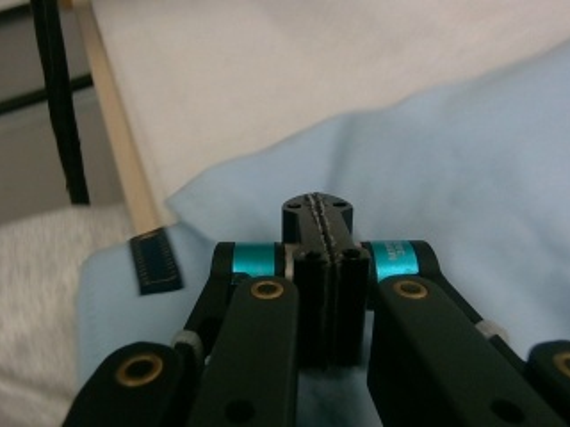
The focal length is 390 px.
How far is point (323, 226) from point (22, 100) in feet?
4.28

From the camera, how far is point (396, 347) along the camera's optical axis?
0.06 meters

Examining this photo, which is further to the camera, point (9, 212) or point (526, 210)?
point (9, 212)

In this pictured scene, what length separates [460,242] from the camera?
141 mm

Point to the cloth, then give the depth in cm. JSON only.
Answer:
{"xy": [504, 161], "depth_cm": 15.8}

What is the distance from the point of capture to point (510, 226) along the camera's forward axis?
0.464 feet

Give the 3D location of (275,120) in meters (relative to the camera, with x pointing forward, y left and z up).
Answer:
(0.185, 0.005, 0.045)

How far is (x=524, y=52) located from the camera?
0.20 meters

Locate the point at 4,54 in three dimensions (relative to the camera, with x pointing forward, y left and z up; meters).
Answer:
(1.270, 0.947, 0.538)

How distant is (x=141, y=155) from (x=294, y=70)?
0.299 ft

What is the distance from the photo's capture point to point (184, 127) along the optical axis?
0.19 m

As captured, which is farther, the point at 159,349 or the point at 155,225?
the point at 155,225

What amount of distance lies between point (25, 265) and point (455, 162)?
0.23 m

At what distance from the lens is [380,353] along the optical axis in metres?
0.07

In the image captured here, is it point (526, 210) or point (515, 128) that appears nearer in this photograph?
point (526, 210)

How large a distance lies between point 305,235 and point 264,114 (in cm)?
11.3

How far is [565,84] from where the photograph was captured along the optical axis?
0.18 m

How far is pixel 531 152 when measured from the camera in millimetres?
159
